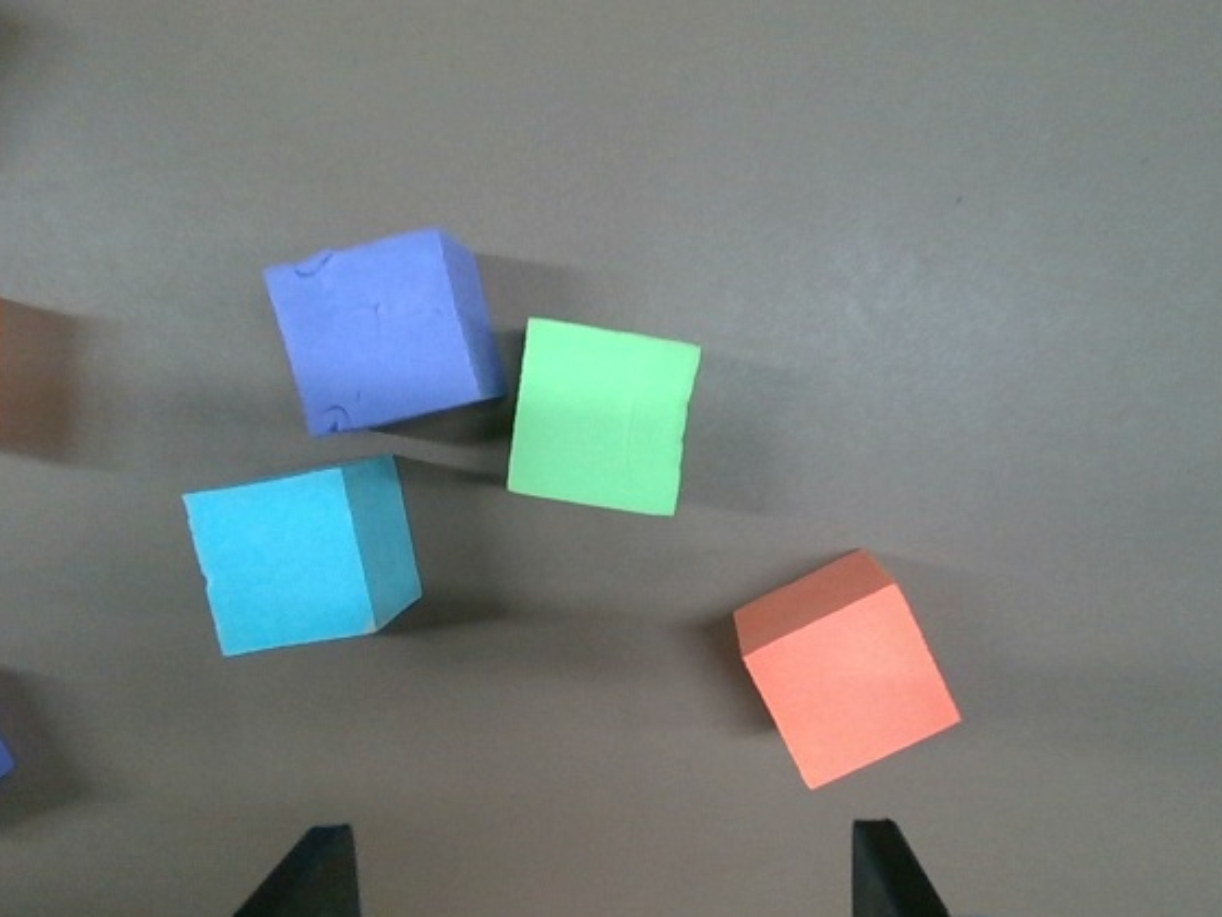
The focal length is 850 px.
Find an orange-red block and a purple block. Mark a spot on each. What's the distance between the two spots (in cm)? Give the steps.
Orange-red block: pixel (839, 660), depth ≈ 30.4 cm
Purple block: pixel (382, 322), depth ≈ 28.5 cm
Gap across the image ≈ 19.7 cm
Depth gap = 30.4 - 28.5 = 1.9 cm
Straight-line distance = √(gap across the image² + depth gap²) = √(19.7² + 1.9²) = 19.8 cm
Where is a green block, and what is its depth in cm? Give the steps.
Position in the image: (605, 394)
Edges: (589, 502), (615, 332)
Span in the image = √((615 - 589)² + (502 - 332)²) = 172 px
True span ≈ 5.8 cm
Distance from the camera = focal length × true span / span in the image = 850 × 5.8 / 172 = 28.7 cm
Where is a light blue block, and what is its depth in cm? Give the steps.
Position in the image: (304, 555)
Edges: (206, 578), (411, 538)
Span in the image = √((411 - 206)² + (578 - 538)²) = 209 px
True span ≈ 7.7 cm
Distance from the camera = focal length × true span / span in the image = 850 × 7.7 / 209 = 31.3 cm
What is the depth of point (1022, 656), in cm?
36.5
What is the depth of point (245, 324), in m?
0.343
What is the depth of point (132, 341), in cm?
34.5
